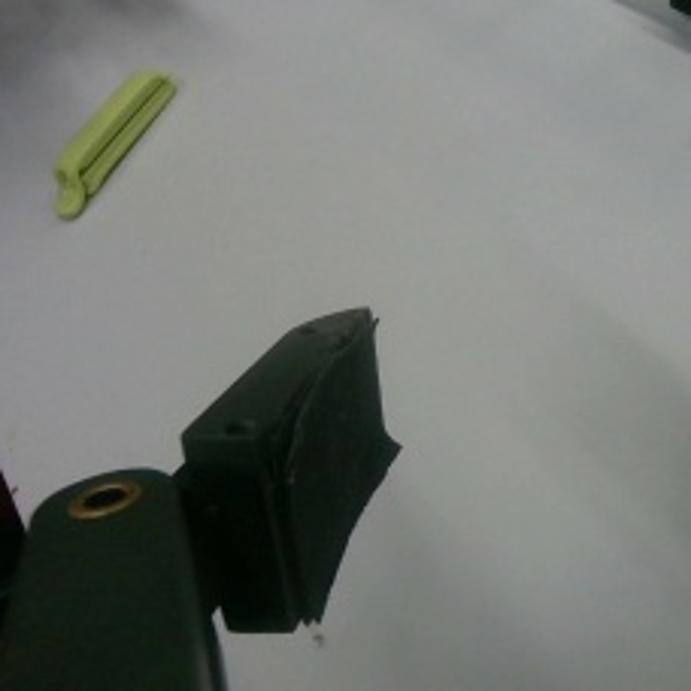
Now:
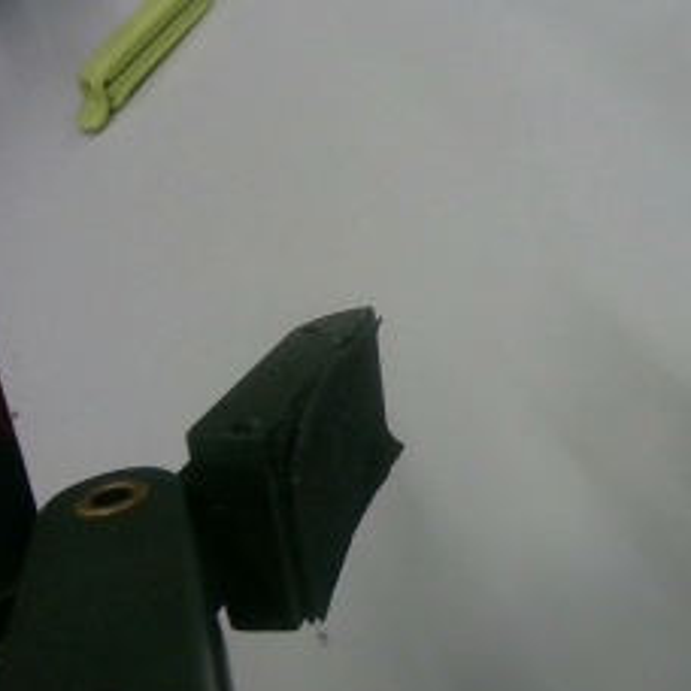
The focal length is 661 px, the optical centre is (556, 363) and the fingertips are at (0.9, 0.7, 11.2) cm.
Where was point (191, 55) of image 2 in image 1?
[160, 137]
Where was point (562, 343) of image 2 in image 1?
[545, 352]
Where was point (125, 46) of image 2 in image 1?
[97, 136]
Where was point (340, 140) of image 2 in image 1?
[310, 195]
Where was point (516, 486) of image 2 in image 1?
[515, 488]
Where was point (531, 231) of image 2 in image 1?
[500, 254]
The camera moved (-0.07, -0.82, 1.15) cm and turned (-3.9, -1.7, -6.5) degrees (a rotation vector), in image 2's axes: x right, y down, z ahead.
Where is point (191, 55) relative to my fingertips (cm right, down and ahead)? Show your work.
In image 1: (160, 137)
Lens distortion: small
Without the rotation = (160, 137) rotated by (3.9, 1.7, 6.5) degrees = (206, 47)
Disparity in x = 206 - 191 = 15 px
Pixels from centre = 206 - 556 = -350 px
Depth = (focal length * move right - pixels from centre * move ahead) / disparity = (661 * (-0.07) - (-350) * 1.15) / 15 = (-46.27 - (-402.5)) / 15 = 356.23 / 15 = 23.7 cm
Right of the camera ≈ -13.2 cm
Down from the camera ≈ -11.2 cm
Offset = (right, down, depth) - fingertips = (-13.2, -11.2, 23.7) - (0.9, 0.7, 11.2) = (-14.1, -11.9, 12.5) cm
If I closed now, would that point be between the fingertips? no
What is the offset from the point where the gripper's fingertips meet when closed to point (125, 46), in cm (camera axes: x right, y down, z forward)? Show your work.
In image 1: (97, 136)
Lens distortion: small
Without the rotation = (97, 136) rotated by (3.9, 1.7, 6.5) degrees = (144, 39)
Disparity in x = 144 - 125 = 19 px
Pixels from centre = 144 - 556 = -412 px
Depth = (focal length * move right - pixels from centre * move ahead) / disparity = (661 * (-0.07) - (-412) * 1.15) / 19 = (-46.27 - (-473.8)) / 19 = 427.53 / 19 = 22.5 cm
Right of the camera ≈ -14.8 cm
Down from the camera ≈ -10.9 cm
Offset = (right, down, depth) - fingertips = (-14.8, -10.9, 22.5) - (0.9, 0.7, 11.2) = (-15.7, -11.6, 11.3) cm
If I closed now, would that point be between the fingertips? no
